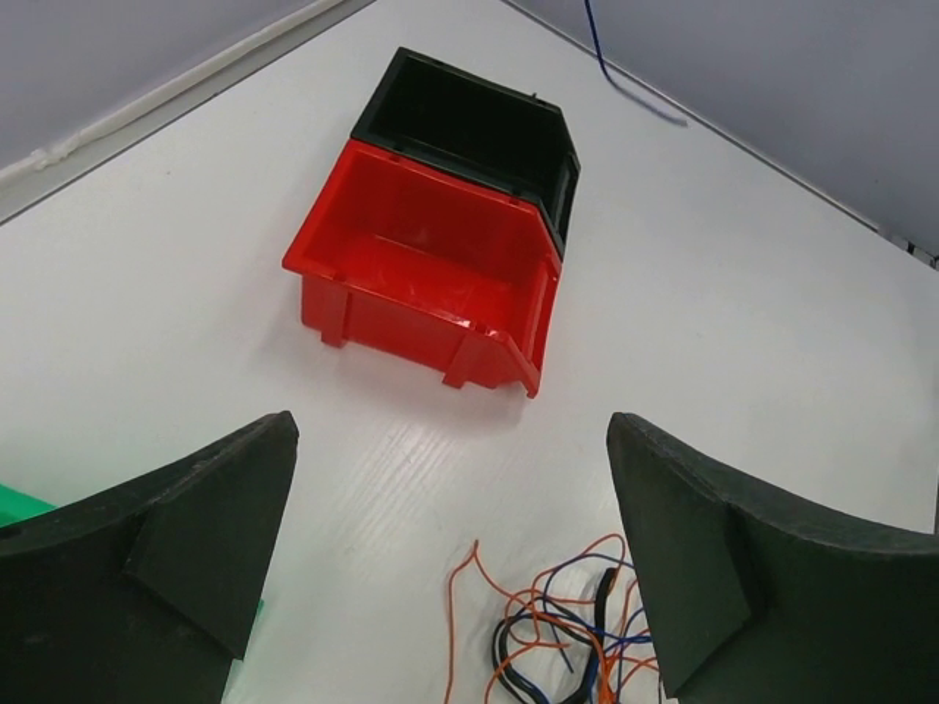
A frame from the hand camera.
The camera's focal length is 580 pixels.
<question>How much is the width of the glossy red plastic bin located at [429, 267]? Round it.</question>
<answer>That'd be about 13 cm.</answer>
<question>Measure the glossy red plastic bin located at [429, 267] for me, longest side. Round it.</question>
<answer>About 18 cm.</answer>
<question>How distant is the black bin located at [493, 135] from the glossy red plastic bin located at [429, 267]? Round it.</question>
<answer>Best guess: 14 cm.</answer>
